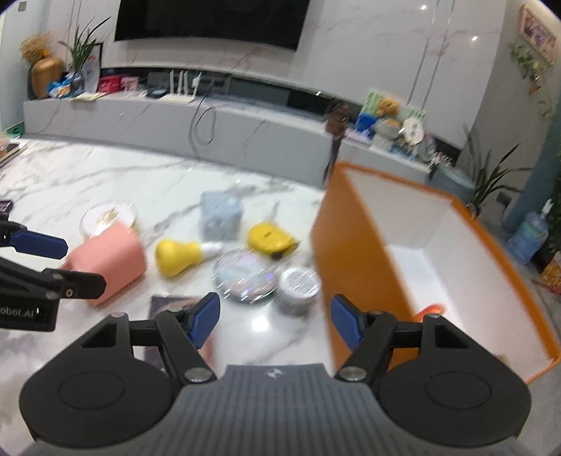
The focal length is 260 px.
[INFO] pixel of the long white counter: column 175, row 119
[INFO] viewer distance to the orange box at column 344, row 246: 25 centimetres
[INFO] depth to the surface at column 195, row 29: 111 centimetres
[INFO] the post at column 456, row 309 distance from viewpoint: can't see any post
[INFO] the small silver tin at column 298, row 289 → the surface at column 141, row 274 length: 16 centimetres
